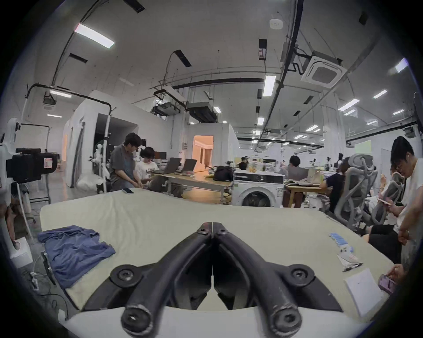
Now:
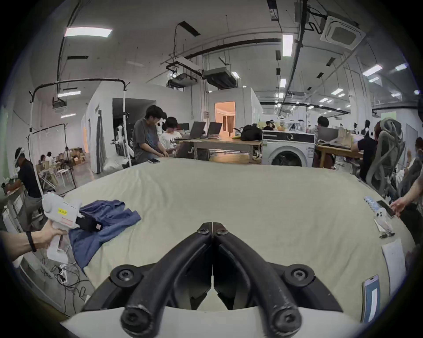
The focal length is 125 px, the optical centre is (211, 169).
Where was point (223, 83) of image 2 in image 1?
[204, 117]
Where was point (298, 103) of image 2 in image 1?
[274, 139]
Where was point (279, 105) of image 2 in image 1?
[256, 141]
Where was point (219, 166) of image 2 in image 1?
[189, 204]
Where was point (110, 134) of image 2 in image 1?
[89, 150]
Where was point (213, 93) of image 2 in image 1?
[193, 125]
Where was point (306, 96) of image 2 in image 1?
[282, 133]
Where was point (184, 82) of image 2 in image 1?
[168, 111]
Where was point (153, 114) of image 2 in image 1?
[132, 141]
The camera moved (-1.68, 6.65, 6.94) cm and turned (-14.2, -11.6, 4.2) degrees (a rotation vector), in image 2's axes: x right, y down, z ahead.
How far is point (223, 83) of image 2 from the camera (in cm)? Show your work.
In image 1: (204, 117)
Lens distortion: too large to triangulate
Depth ≈ 468.1 cm
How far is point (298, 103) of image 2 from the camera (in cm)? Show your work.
In image 1: (274, 139)
Lens distortion: too large to triangulate
Depth ≈ 509.5 cm
